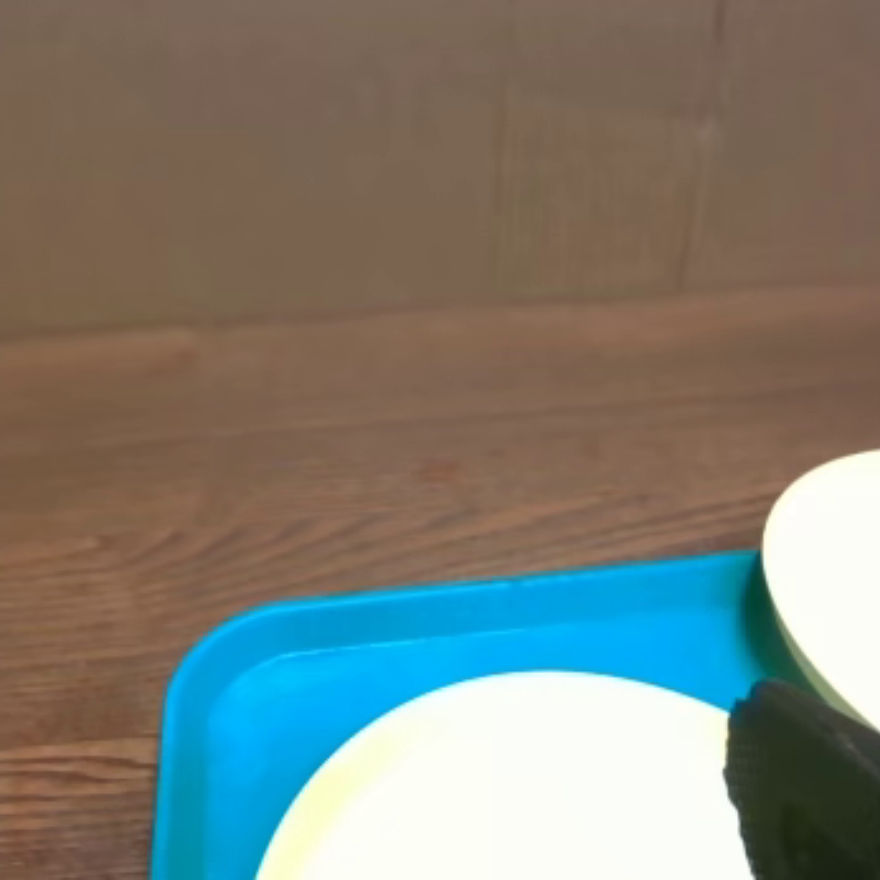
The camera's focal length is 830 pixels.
The tray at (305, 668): still ahead of the fingertips after they advance 10 in in the direction they face? Answer yes or no.

No

how far sideways is the tray from the tool tip

0.4 in left

